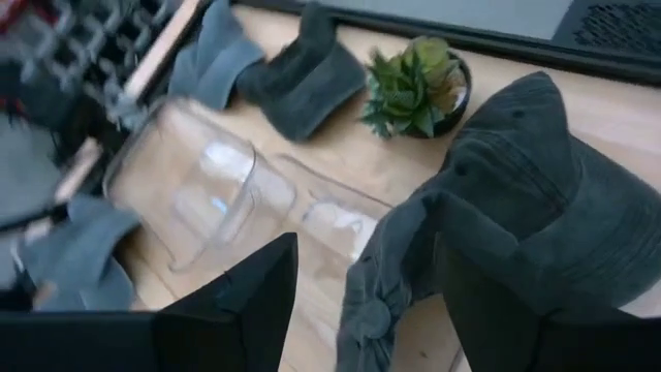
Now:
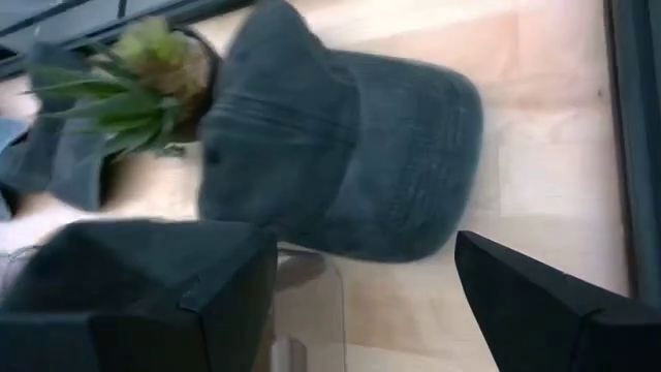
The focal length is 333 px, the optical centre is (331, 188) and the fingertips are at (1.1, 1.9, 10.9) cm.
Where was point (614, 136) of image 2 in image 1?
out of view
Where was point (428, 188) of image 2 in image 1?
[608, 272]
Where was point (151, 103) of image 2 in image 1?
[419, 104]
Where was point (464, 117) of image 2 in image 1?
out of view
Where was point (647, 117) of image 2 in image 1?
out of view
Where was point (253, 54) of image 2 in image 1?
[528, 117]
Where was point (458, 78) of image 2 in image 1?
out of view
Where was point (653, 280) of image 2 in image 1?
out of view
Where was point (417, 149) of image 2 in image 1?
[611, 242]
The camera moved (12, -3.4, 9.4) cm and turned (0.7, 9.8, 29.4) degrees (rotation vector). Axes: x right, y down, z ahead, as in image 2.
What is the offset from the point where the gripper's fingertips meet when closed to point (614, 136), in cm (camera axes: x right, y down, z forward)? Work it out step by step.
Match in image 1: out of view, so can't triangulate
Estimated depth ≈ 19.6 cm
Right of the camera ≈ 16.9 cm
Down from the camera ≈ -3.1 cm
From the fingertips = (right, down, depth) - fingertips = (16.9, -3.1, 19.6) - (1.1, 1.9, 10.9) = (15.8, -5.0, 8.7) cm
Would closing now pinch that exact spot? no
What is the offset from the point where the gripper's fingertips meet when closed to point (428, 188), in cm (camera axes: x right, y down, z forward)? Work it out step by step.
Match in image 1: (608, 272)
Lens distortion: small
Corrected for the turn = (608, 272) rotated by (-0.7, -9.8, -29.4) degrees = (530, 149)
Disparity in x = 530 - 428 = 102 px
Pixels from centre = 530 - 331 = 199 px
Depth = (focal length · move right - pixels from centre · move ahead) / disparity = (333 · 12 - 199 · 9.4) / 102 = (3996 - 1870.6) / 102 = 2125.4 / 102 = 20.8 cm
Right of the camera = (x - centre x) · depth / focal length = (428 - 331) · 20.8 / 333 = 6.1 cm
Down from the camera = (y - centre y) · depth / focal length = (188 - 188) · 20.8 / 333 = 0.0 cm
From the fingertips = (right, down, depth) - fingertips = (6.1, 0.0, 20.8) - (1.1, 1.9, 10.9) = (5.0, -1.9, 9.9) cm
Would closing now pinch that exact spot? no
